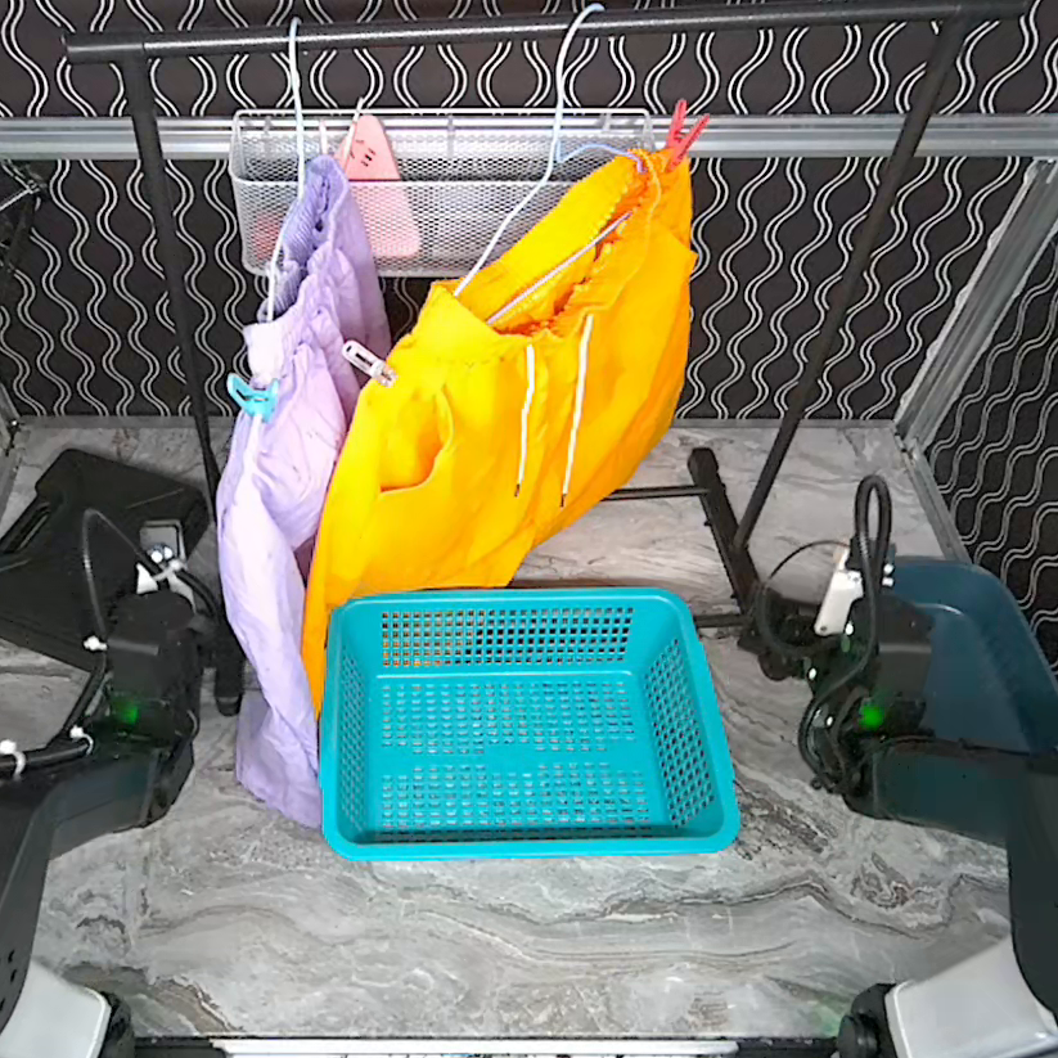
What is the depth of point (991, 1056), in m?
0.578
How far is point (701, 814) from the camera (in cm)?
84.8
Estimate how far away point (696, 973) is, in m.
0.826
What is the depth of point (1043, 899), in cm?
48.6
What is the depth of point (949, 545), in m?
1.173
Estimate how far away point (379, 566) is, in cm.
77.8
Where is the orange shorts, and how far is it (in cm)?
(517, 406), 80.1 cm
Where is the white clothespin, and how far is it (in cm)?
(351, 350), 62.9 cm
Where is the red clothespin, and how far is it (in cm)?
(681, 140), 79.1 cm
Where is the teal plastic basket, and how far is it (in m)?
(460, 724), 0.972 m
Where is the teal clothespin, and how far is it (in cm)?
(251, 399), 57.5 cm
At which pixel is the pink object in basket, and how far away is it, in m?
(381, 201), 0.879 m
